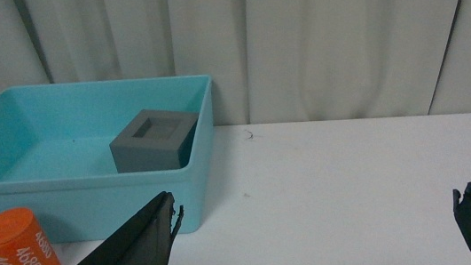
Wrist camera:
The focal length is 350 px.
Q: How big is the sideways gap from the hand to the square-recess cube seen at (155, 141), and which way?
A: Something like 15.6 cm left.
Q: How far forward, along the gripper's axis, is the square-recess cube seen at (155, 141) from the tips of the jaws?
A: Close to 28.8 cm.
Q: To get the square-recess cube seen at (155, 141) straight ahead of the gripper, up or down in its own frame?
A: You'd move down.
